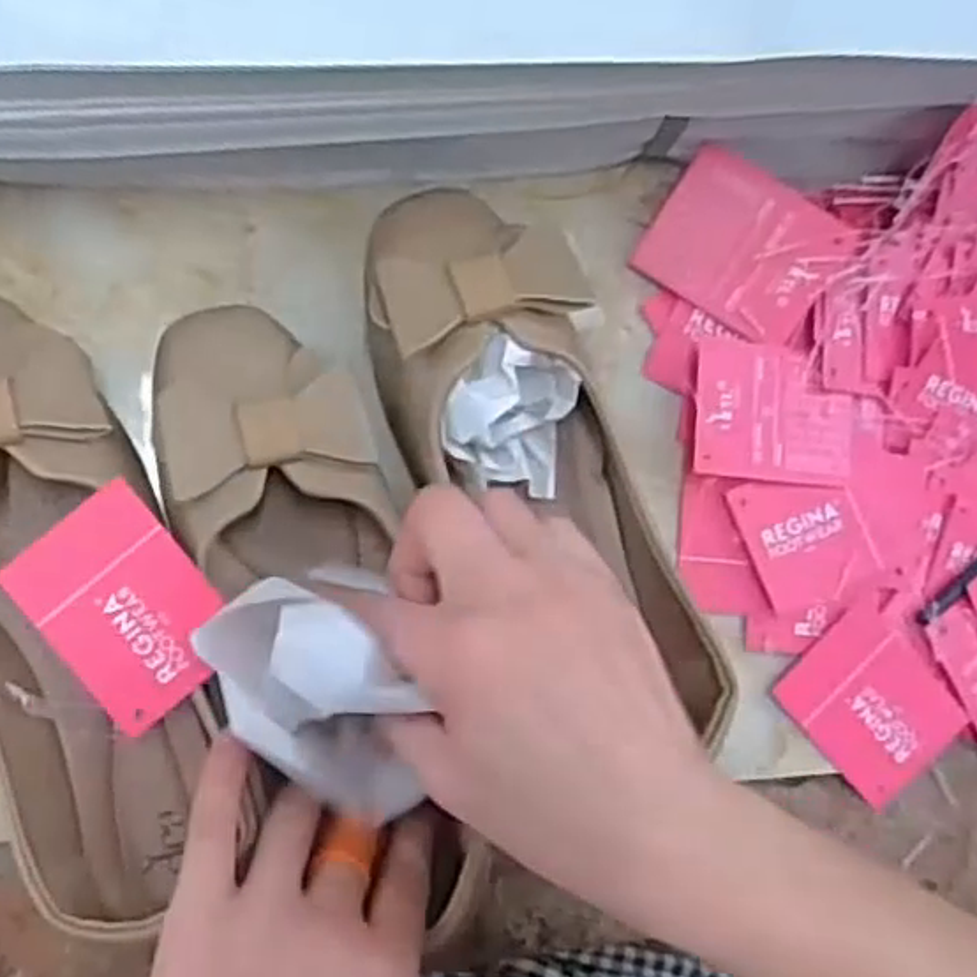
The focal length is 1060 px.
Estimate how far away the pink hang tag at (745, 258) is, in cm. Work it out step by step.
Opposite edges: (666, 199), (820, 297)
Actual size ≈ 7.4 cm
Size in pixels = √((820 - 666)² + (297 - 199)²) = 183 px
Distance = focal length × actual size / size in pixels = 1060 × 7.4 / 183 = 42.9 cm
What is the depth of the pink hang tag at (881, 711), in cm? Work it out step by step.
Opposite edges: (822, 633), (937, 760)
Actual size ≈ 7.1 cm
Size in pixels = √((937 - 822)² + (760 - 633)²) = 171 px
Distance = focal length × actual size / size in pixels = 1060 × 7.1 / 171 = 44.0 cm
